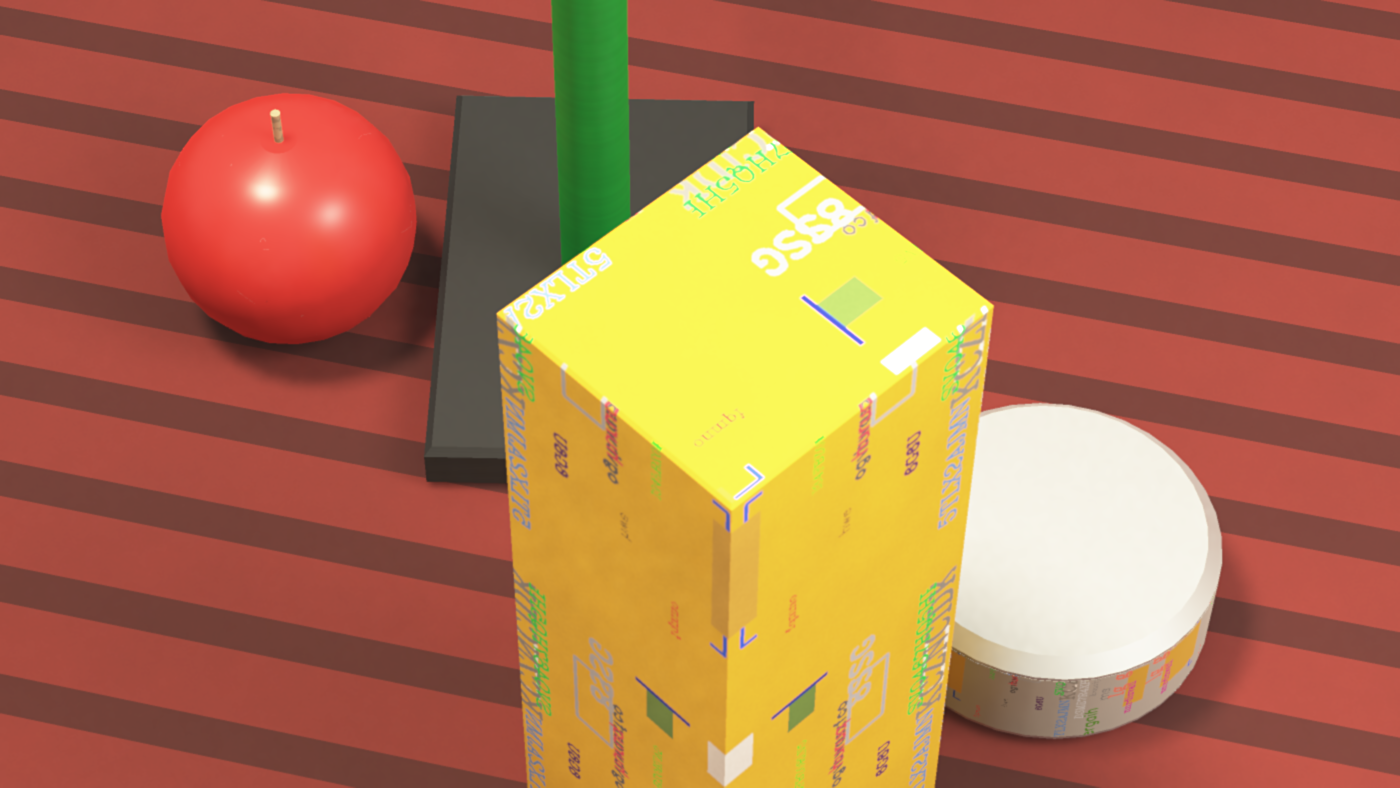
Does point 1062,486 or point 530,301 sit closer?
point 530,301

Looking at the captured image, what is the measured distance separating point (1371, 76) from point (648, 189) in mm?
221

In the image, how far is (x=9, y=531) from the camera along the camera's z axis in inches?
33.52

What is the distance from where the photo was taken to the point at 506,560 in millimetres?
847

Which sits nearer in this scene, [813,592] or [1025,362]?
[813,592]

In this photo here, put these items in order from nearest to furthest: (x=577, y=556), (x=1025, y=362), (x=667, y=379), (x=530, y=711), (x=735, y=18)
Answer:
(x=667, y=379)
(x=577, y=556)
(x=530, y=711)
(x=1025, y=362)
(x=735, y=18)

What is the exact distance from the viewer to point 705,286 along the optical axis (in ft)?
2.13

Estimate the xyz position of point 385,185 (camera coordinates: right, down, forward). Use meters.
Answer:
(-0.083, -0.055, 0.859)

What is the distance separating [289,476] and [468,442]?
51 mm

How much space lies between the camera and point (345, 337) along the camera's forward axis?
89.3cm

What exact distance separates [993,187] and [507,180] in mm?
139

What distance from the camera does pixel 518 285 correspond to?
88.5 cm

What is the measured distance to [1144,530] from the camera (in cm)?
81.1

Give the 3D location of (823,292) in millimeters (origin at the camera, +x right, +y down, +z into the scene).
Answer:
(25, -20, 648)

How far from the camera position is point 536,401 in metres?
0.65

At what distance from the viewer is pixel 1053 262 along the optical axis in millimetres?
911

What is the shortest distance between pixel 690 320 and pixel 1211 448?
26.9cm
